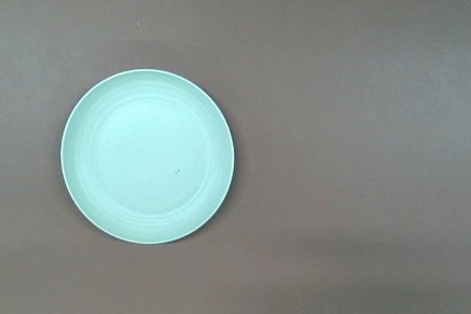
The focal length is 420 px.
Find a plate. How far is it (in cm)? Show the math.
Location: (148, 144)
Opposite edges: (147, 69), (147, 243)
Size in the image = 243 − 69 = 174 px
Physical size ≈ 22.7 cm
Distance = focal length × physical size ÷ size in the image = 420 × 22.7 ÷ 174 = 54.8 cm
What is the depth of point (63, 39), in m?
0.546
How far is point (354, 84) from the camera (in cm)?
55.0
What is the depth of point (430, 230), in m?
0.583
